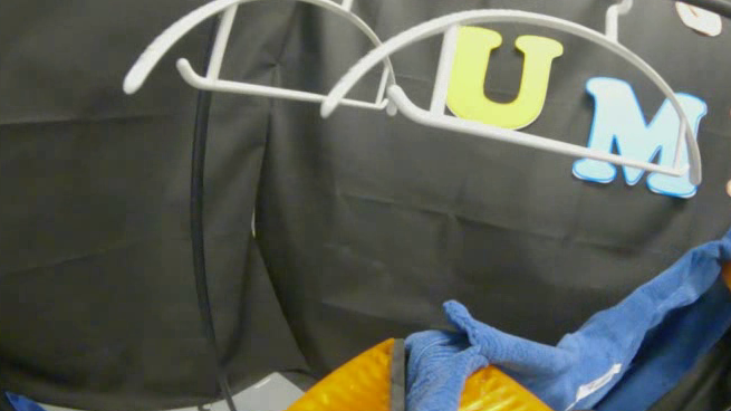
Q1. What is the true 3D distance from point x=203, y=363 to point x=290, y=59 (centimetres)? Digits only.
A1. 127.1

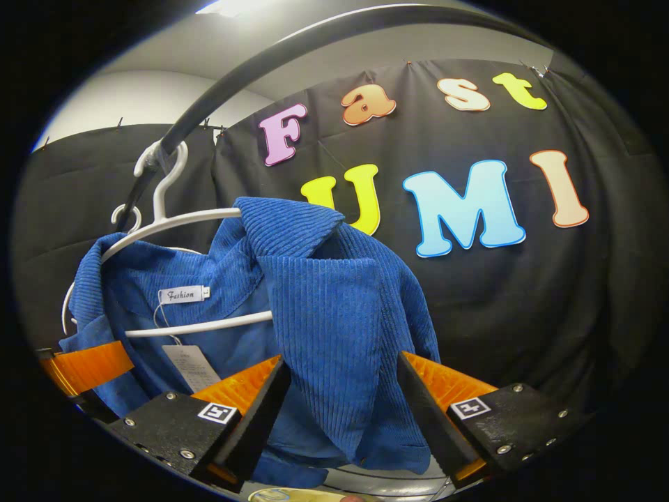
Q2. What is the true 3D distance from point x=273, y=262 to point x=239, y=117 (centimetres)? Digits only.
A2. 304.8

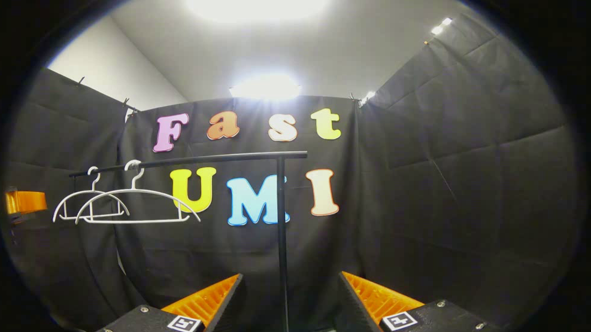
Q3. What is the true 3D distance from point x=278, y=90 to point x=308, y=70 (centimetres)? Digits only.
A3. 82.5

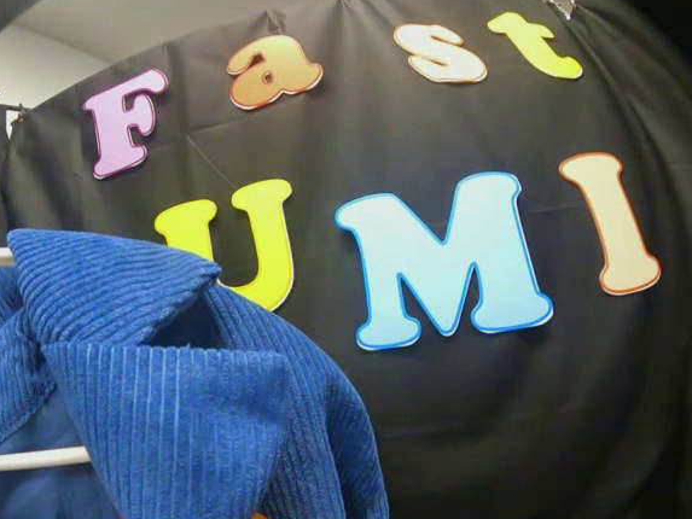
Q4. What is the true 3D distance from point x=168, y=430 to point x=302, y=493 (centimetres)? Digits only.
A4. 6.9

